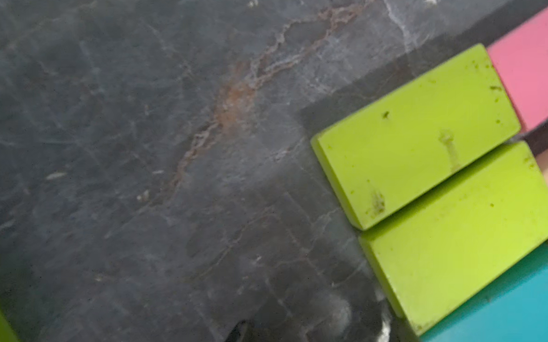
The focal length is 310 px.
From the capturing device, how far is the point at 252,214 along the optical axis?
0.329 feet

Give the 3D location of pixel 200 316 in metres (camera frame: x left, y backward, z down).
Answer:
(0.021, -0.099, 0.041)

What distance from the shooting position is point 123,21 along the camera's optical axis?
0.10 metres

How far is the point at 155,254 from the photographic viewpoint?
0.325 ft

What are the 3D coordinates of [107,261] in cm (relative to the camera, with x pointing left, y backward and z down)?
(4.7, -9.9, 2.5)

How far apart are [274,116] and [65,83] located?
0.06m

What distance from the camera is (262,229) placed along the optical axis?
0.10 m

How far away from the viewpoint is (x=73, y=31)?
0.329 feet

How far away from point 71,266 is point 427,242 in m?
0.10

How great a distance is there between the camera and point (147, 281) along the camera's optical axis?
3.89 inches

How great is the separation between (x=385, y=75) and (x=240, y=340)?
8.9 cm

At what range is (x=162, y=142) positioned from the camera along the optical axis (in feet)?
0.33

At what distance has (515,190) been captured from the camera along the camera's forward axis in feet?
0.29

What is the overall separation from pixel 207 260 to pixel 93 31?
0.237ft

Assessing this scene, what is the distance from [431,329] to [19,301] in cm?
11.8

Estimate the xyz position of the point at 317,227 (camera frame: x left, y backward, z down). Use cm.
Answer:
(-1.5, -10.1, 1.7)

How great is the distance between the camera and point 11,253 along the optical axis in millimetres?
98

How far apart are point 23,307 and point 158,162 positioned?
0.168 ft
